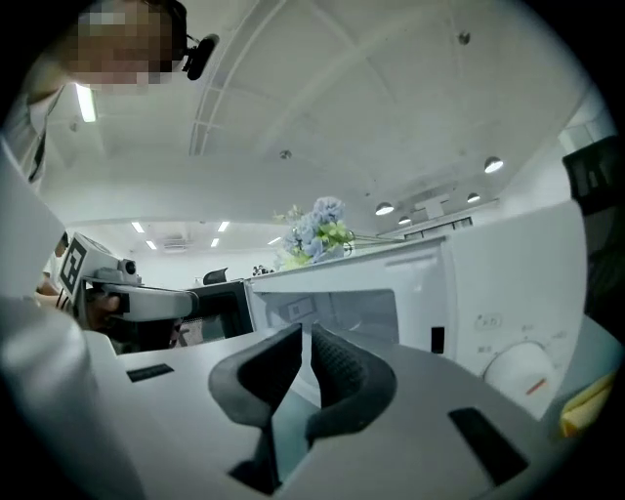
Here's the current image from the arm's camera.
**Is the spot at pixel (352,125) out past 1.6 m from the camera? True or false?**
true

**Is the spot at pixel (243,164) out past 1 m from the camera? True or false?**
true

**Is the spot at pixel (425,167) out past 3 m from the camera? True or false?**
true

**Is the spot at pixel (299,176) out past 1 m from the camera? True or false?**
true

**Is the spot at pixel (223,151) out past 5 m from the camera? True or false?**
false

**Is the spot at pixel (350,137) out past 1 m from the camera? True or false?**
true

